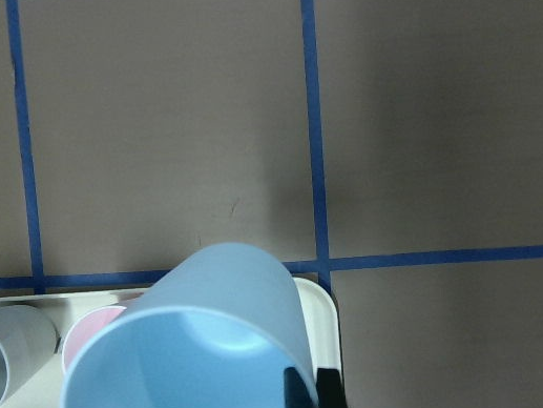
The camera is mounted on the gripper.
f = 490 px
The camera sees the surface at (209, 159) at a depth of 393 mm.
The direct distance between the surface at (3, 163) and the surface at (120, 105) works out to 110 mm.
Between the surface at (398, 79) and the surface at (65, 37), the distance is 267 mm.
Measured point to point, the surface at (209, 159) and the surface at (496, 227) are 232 mm apart.
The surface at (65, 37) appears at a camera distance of 400 mm.
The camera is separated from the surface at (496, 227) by 376 mm.
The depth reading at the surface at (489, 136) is 375 mm.
